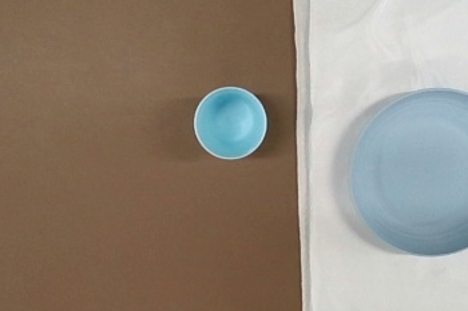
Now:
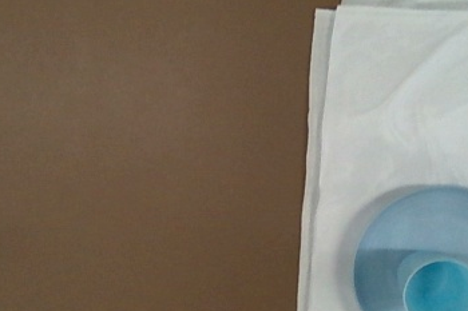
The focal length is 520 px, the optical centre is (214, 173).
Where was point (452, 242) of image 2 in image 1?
[440, 144]
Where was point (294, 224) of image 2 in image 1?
[290, 143]
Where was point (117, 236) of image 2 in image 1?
[118, 172]
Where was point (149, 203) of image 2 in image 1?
[146, 136]
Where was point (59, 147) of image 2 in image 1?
[51, 89]
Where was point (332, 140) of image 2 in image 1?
[319, 57]
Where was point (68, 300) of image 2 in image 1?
[76, 240]
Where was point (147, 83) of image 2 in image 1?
[133, 16]
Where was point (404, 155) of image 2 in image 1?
[389, 65]
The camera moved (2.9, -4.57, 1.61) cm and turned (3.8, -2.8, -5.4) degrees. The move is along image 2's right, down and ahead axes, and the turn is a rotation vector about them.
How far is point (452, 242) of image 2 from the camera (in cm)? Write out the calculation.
Same point in image 1: (440, 144)
Lens distortion: small
Corrected for the turn = (440, 144) rotated by (-3.8, 2.8, 5.4) degrees = (471, 201)
Disparity in y = 201 - 242 = -41 px
Pixels from centre = 201 - 173 = 28 px
Depth = (focal length * move down - pixels from centre * move ahead) / disparity = (520 * (-4.57) - 28 * 1.61) / (-41) = (-2376.4 - 45.08) / (-41) = -2421.48 / (-41) = 59.1 cm
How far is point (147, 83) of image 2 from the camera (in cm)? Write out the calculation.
Same point in image 1: (133, 16)
Lens distortion: small
Corrected for the turn = (133, 16) rotated by (-3.8, 2.8, 5.4) degrees = (173, 48)
Disparity in y = 48 - 83 = -35 px
Pixels from centre = 48 - 173 = -125 px
Depth = (focal length * move down - pixels from centre * move ahead) / disparity = (520 * (-4.57) - (-125) * 1.61) / (-35) = (-2376.4 - (-201.25)) / (-35) = -2175.15 / (-35) = 62.1 cm
